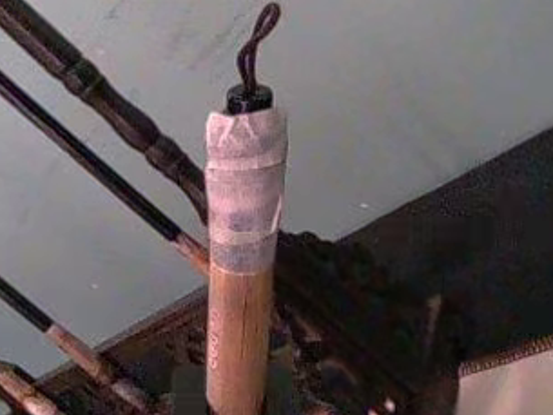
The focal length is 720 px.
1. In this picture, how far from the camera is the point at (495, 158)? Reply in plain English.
It's roughly 42.7 centimeters from the lens.
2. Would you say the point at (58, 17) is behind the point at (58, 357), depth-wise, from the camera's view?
no
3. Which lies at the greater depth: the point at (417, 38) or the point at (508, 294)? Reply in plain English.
The point at (417, 38) is the more distant one.
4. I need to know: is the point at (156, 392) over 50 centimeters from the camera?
no
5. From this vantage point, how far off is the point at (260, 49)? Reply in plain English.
Somewhere near 43.0 centimeters.
